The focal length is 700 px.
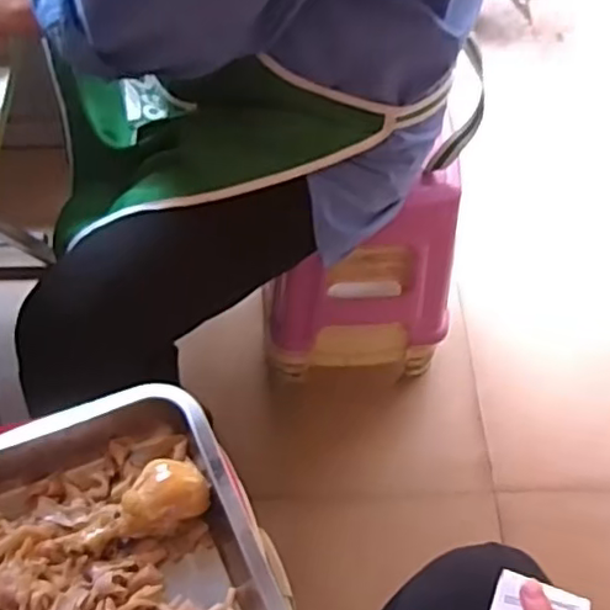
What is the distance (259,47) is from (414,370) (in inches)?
23.97

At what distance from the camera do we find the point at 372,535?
109.0cm

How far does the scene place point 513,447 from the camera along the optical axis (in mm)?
1163

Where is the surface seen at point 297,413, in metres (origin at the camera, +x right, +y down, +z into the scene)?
(-0.014, 0.184, 1.135)

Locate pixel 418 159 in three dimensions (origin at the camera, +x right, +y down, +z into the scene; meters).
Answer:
(0.115, -0.139, 0.795)

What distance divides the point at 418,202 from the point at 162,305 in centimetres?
47.3

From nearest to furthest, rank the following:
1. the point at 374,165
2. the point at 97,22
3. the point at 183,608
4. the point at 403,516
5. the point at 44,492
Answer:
1. the point at 183,608
2. the point at 44,492
3. the point at 97,22
4. the point at 374,165
5. the point at 403,516

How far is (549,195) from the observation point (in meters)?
1.672

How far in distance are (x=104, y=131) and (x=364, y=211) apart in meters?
0.306

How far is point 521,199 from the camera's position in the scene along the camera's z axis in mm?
1665

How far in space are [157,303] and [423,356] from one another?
532 millimetres

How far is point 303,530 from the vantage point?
3.582 feet

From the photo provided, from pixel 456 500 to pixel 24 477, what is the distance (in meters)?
0.738

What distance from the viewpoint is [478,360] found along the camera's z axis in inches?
47.83

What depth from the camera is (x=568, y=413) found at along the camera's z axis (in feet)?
3.794

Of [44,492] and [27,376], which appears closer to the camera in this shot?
[44,492]

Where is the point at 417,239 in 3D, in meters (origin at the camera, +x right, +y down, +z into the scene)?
(0.160, -0.081, 1.084)

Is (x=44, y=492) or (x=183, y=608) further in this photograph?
(x=44, y=492)

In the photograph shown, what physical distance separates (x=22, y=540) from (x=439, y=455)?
0.753 meters

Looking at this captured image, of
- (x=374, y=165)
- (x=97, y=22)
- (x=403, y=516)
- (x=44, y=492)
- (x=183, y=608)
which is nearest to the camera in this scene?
(x=183, y=608)

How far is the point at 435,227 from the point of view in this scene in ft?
3.497

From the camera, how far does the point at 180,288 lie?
738 millimetres
